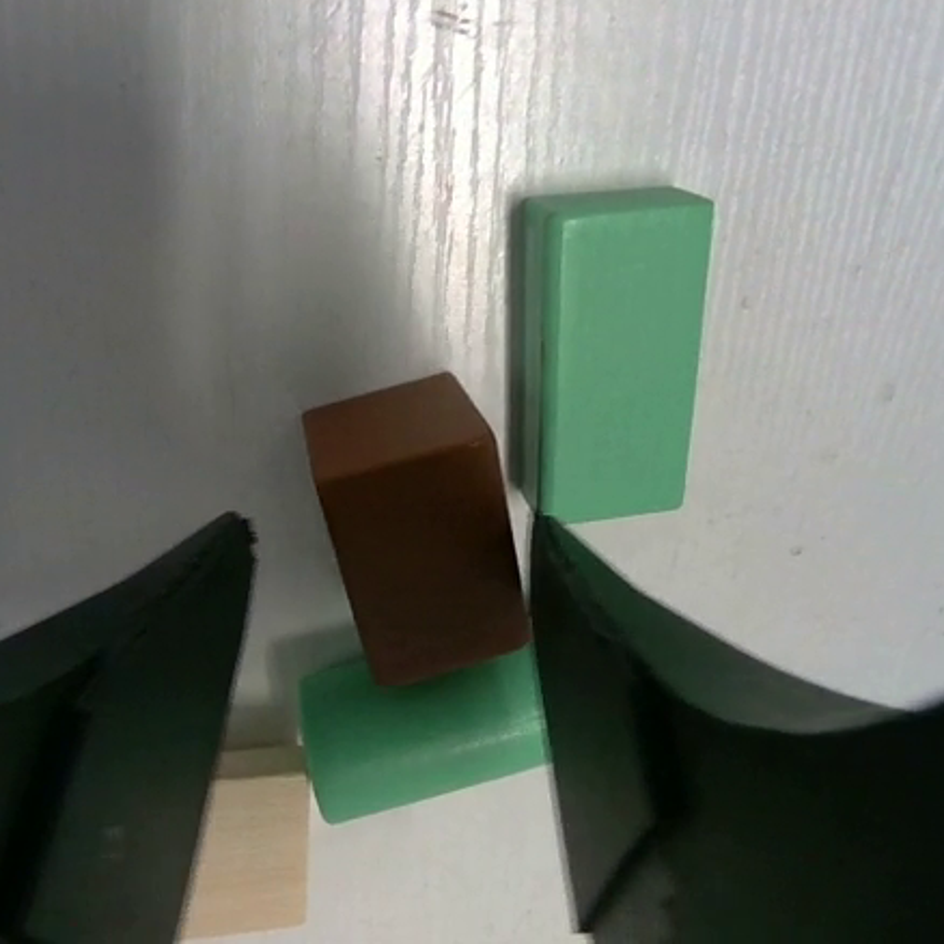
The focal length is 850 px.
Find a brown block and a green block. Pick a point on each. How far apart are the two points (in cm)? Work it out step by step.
Brown block: pixel (406, 457), depth ≈ 13.4 cm
Green block: pixel (617, 264), depth ≈ 14.2 cm
Offset in the image plane ≈ 4.8 cm
Depth offset = 14.2 - 13.4 = 0.8 cm
Distance = √(offset in the image plane² + depth offset²) = √(4.8² + 0.8²) = 4.9 cm
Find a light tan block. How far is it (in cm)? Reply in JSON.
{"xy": [253, 856], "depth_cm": 17.3}
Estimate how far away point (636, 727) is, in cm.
7.5
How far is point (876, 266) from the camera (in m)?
0.168
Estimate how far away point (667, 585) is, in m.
0.192
